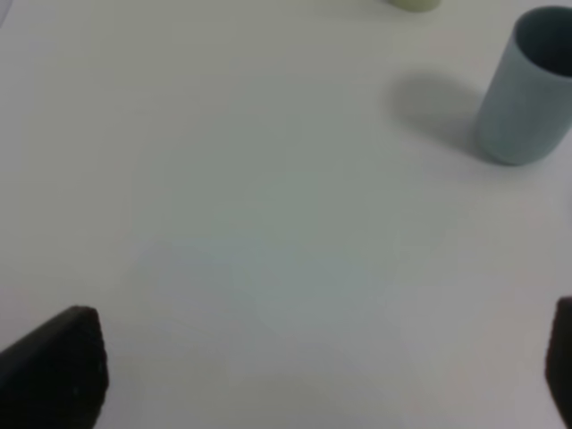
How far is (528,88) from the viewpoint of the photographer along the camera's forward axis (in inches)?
13.06

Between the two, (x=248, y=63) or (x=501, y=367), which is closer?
(x=501, y=367)

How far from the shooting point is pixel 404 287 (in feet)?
1.044

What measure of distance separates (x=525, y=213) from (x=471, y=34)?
0.612ft

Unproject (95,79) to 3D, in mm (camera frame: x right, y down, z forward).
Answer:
(-147, -103, 425)

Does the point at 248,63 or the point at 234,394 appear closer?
the point at 234,394

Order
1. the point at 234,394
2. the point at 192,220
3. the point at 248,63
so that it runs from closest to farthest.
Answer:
the point at 234,394 → the point at 192,220 → the point at 248,63

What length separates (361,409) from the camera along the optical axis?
0.910ft

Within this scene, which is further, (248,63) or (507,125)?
(248,63)

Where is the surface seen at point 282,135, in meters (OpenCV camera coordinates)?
(-0.002, -0.055, 0.391)

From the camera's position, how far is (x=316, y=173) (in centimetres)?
36.9

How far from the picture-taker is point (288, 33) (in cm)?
46.1

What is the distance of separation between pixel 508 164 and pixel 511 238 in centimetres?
6.2

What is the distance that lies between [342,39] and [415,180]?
157mm

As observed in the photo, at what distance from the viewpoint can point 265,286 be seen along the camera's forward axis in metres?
0.318

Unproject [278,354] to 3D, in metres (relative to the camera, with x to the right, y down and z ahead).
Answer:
(-0.004, 0.077, 0.294)

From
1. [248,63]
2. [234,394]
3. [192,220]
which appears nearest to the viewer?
[234,394]

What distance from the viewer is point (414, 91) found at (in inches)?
16.48

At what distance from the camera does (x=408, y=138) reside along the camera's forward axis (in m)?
0.389

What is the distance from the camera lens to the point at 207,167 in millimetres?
372

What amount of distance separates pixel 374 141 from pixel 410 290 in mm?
119

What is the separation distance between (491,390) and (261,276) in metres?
0.137

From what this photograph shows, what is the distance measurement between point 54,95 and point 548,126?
34.9 cm
